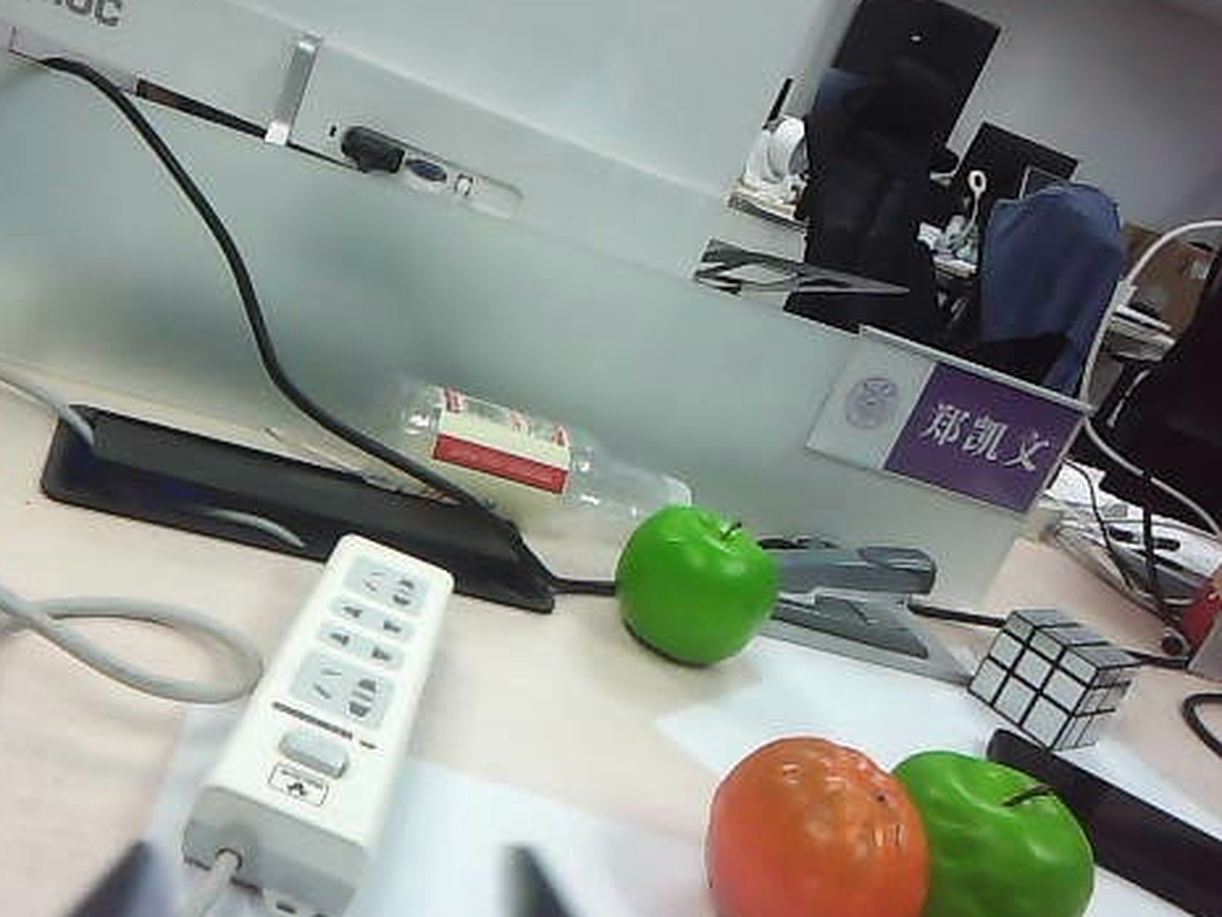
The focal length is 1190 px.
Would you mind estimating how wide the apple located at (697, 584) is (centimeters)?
Approximately 7.9 centimeters.

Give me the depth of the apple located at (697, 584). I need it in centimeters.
Approximately 59.3 centimeters.

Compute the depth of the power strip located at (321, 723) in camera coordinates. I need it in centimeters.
Approximately 40.2 centimeters.

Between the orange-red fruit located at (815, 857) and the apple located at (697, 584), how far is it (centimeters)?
Approximately 20.5 centimeters.

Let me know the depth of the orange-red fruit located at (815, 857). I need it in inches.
Approximately 15.6 inches.

